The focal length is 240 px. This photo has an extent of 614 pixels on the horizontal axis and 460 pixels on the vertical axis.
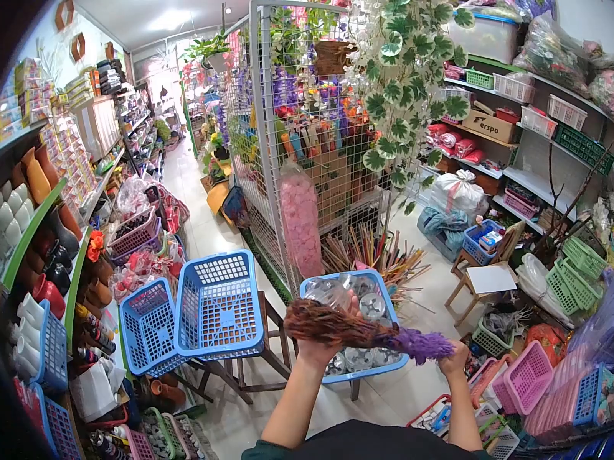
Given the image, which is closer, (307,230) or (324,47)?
(324,47)

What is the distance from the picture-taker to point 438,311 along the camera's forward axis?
151.2 cm

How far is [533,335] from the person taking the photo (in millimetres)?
851

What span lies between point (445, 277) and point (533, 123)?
1539 mm

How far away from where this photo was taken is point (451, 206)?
1885 mm

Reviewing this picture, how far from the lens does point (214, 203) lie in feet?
7.93

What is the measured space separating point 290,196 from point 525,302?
1.81 metres

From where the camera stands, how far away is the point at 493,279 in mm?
1116

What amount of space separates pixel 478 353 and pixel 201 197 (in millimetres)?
3695

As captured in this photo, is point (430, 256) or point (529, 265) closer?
point (529, 265)

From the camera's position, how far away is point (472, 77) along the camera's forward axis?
135.3cm

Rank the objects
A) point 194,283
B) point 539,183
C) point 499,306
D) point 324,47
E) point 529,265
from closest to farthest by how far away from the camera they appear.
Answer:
1. point 324,47
2. point 194,283
3. point 529,265
4. point 499,306
5. point 539,183

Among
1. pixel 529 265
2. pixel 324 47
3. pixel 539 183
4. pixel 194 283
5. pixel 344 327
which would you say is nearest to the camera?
pixel 344 327

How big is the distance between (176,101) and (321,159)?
683.4 centimetres

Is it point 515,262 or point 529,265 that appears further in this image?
point 515,262

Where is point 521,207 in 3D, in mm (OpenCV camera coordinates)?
(1954, -204, 1487)

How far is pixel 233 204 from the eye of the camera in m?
1.77

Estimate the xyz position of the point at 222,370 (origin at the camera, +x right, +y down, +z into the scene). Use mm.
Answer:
(-385, 601, 836)

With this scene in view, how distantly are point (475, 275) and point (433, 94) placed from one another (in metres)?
1.21

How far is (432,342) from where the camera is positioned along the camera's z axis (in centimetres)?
36.0

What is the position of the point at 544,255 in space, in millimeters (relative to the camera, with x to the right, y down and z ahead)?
(2142, 246, 1304)

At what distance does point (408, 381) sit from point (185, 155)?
5584mm

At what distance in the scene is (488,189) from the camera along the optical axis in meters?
1.69
